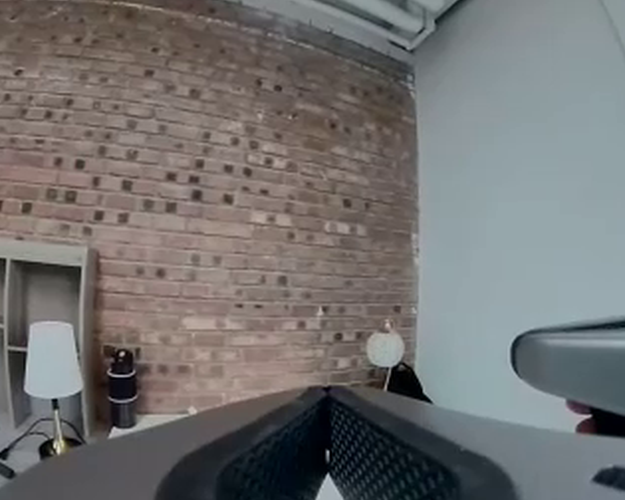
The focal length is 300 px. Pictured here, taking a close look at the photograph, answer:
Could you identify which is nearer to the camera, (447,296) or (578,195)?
(578,195)

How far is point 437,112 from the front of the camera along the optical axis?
1.41 m

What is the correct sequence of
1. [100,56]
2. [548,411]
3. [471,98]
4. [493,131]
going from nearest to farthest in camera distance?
[548,411]
[100,56]
[493,131]
[471,98]

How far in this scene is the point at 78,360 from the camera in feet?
2.44

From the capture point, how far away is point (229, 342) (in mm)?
1066

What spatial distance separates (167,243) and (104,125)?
1.643 feet

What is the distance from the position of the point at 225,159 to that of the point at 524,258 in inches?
47.44

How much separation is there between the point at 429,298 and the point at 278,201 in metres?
0.84

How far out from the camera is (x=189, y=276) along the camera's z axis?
1029 millimetres

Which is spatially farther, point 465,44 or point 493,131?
point 465,44

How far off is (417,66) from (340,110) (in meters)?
0.69

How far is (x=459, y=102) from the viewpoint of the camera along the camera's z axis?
4.242ft

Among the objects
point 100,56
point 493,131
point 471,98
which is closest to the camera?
point 100,56

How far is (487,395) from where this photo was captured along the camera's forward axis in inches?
40.89

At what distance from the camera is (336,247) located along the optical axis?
1.27 m

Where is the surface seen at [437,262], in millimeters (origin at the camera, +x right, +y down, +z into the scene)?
(594, 62, 1356)

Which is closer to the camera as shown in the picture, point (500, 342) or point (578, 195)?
point (578, 195)

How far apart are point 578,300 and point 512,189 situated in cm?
49.3

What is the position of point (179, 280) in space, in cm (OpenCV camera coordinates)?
(-47.0, 10.9, 101.5)

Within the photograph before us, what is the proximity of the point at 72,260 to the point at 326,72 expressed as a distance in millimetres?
1308

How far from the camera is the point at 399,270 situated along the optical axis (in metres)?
1.39

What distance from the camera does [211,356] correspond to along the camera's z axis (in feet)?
3.40

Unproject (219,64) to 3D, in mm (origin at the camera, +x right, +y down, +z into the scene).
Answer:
(-397, -778, 1118)
